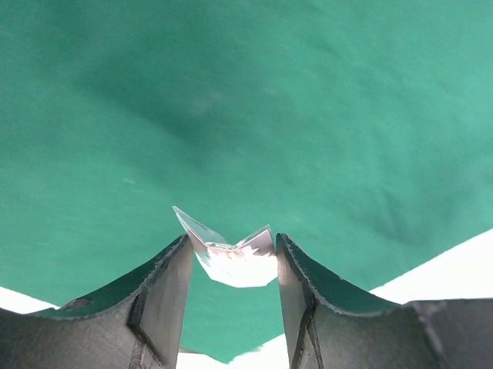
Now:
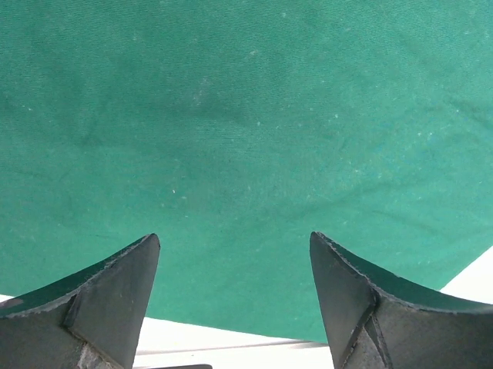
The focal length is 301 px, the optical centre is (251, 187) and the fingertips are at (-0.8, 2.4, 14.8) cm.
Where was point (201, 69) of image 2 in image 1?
[217, 82]
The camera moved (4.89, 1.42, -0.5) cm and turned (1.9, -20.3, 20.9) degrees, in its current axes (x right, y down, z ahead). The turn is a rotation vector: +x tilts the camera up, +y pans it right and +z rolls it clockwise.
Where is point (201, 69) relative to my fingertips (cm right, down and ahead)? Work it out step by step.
Same point in image 1: (217, 82)
Lens distortion: small
Corrected for the turn = (217, 82) rotated by (-1.9, 20.3, -20.9) degrees = (289, 92)
Parallax in x = 289 − 201 = 88 px
Pixels from centre = 289 − 251 = 38 px
Depth = (focal length × move right − pixels from centre × move ahead) ÷ parallax = (301 × 4.89 − 38 × (-0.5)) ÷ 88 = (1471.89 − (-19)) ÷ 88 = 1490.89 ÷ 88 = 16.9 cm
Right of the camera = (x − centre x) × depth ÷ focal length = (201 − 251) × 16.9 ÷ 301 = -2.8 cm
Down from the camera = (y − centre y) × depth ÷ focal length = (69 − 187) × 16.9 ÷ 301 = -6.6 cm
From the fingertips = (right, down, depth) − fingertips = (-2.8, -6.6, 16.9) − (-0.8, 2.4, 14.8) = (-2.0, -9.0, 2.1) cm
Would closing now pinch that exact spot? no
